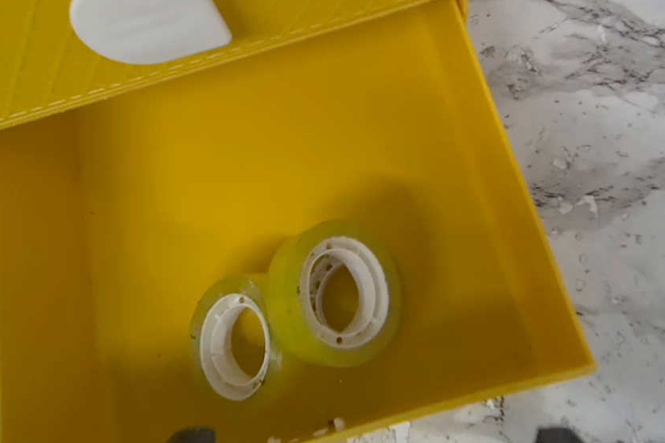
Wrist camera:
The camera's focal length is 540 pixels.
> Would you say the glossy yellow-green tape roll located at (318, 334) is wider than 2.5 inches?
no
